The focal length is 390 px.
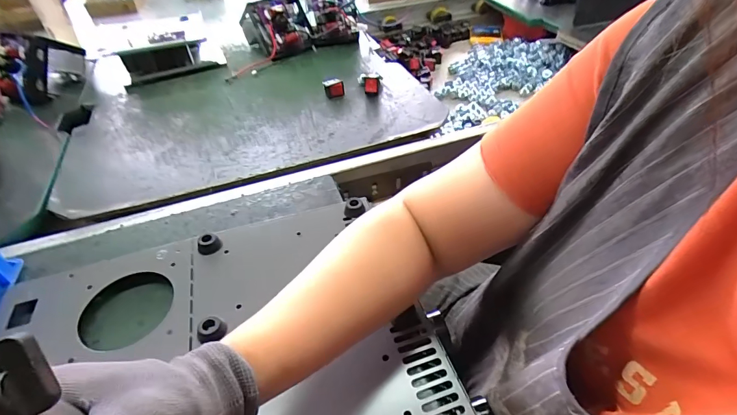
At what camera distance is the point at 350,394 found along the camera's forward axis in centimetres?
30.9

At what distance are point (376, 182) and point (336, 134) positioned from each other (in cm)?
9.8

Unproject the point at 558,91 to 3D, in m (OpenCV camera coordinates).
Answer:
(0.121, -0.074, 0.247)

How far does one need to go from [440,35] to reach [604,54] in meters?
0.87

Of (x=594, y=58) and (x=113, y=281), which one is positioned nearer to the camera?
(x=594, y=58)

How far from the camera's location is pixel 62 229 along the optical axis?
1.575ft

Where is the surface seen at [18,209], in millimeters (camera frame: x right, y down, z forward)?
(-448, 2, 499)

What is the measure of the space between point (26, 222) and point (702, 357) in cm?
65.8

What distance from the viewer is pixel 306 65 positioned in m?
0.78

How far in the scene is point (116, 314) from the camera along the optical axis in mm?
390

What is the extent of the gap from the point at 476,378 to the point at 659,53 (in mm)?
322

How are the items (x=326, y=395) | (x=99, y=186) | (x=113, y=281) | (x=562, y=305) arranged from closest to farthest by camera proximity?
(x=562, y=305), (x=326, y=395), (x=113, y=281), (x=99, y=186)

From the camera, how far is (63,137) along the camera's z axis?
615 mm

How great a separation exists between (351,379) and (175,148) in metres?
0.45

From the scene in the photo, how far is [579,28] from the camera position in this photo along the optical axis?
0.83 meters

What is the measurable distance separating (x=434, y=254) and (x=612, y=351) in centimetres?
14.0

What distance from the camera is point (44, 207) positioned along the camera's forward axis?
50.1 centimetres

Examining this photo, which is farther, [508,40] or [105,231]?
[508,40]

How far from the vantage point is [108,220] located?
0.49 meters

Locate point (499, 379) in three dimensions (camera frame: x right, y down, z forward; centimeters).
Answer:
(10.7, 14.0, 31.8)

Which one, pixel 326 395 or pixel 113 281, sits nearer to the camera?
pixel 326 395

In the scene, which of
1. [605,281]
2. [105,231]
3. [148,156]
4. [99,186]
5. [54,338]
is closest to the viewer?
[605,281]

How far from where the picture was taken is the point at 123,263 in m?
0.41
